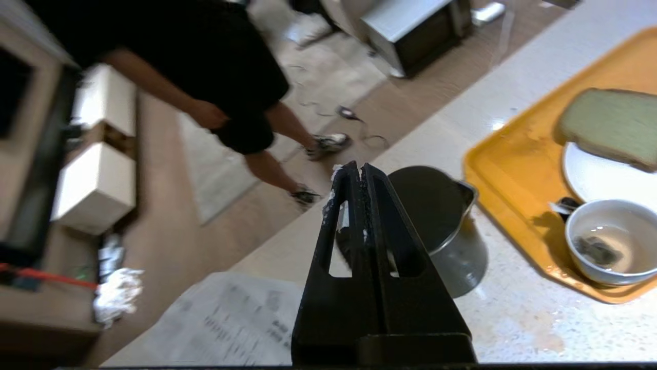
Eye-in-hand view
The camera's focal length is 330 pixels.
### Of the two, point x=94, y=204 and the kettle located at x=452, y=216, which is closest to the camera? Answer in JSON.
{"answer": "kettle located at x=452, y=216"}

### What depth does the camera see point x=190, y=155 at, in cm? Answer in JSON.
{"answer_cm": 254.2}

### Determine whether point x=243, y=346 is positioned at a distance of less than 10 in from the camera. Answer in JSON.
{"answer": false}

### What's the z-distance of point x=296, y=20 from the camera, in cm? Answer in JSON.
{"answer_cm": 270.7}

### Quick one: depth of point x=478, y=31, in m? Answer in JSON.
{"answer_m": 1.792}

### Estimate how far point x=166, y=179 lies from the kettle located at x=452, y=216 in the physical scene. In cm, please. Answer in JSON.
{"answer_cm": 258.5}

